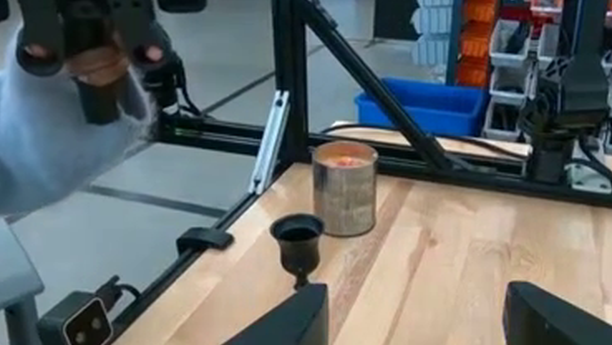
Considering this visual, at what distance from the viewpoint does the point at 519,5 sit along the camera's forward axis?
2164mm

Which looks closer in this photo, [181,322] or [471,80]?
[181,322]

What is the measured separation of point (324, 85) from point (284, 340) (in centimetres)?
361.0

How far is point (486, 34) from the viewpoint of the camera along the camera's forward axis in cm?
257.1

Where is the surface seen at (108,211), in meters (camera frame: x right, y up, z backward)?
(-0.870, -0.178, -2.487)

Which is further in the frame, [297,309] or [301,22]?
[301,22]

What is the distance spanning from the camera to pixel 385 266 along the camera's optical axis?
57.1 centimetres

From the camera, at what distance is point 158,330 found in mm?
497

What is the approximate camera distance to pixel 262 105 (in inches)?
134.40

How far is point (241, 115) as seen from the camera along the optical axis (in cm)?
325.4

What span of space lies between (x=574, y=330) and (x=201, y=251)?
1.854ft

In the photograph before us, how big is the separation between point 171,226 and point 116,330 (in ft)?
6.212

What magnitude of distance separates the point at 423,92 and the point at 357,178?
6.692ft

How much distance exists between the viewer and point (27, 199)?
598 mm

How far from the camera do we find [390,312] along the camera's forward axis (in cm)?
50.3

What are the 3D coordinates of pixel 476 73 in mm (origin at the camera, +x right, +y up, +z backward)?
(867, 498, -2682)

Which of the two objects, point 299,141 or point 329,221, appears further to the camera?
point 299,141

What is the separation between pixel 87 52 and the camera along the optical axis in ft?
1.282

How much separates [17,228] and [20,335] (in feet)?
5.706

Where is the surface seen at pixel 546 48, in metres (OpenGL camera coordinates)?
(0.970, 0.499, -2.108)

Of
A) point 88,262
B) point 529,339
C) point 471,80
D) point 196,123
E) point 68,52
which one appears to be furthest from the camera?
point 471,80

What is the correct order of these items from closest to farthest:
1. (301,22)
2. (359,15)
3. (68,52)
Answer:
(68,52) < (301,22) < (359,15)

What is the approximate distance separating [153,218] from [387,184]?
6.040ft
